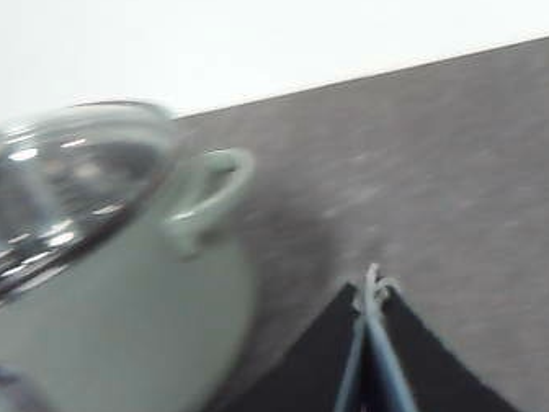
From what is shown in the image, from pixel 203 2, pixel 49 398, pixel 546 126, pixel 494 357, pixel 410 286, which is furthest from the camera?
pixel 203 2

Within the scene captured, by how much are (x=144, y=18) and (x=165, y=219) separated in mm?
481

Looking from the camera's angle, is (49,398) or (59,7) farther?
(59,7)

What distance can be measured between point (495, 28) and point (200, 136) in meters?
0.329

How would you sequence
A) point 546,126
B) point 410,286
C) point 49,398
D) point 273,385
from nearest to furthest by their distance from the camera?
point 273,385
point 49,398
point 410,286
point 546,126

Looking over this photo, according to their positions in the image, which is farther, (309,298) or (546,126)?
(546,126)

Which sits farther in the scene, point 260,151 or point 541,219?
point 260,151

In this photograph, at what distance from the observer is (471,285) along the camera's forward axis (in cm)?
44.3

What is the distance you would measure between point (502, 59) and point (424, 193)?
239 millimetres

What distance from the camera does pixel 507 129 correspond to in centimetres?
58.6

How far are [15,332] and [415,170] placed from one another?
33.8 cm

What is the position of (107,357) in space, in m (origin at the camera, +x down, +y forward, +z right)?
(0.070, 0.363, -0.076)

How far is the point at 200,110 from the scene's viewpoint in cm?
84.9

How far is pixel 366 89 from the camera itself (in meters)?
0.753

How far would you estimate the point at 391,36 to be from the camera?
2.508 ft

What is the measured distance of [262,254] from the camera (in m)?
0.552

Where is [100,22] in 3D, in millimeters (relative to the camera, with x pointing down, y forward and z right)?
(-199, 817, -186)

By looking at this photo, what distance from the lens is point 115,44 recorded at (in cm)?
82.8

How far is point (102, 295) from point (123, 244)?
2.5 cm

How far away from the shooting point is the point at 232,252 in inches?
17.09

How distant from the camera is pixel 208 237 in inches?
15.87

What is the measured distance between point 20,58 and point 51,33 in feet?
0.163

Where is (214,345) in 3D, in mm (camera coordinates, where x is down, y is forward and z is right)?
(74, 408, -31)
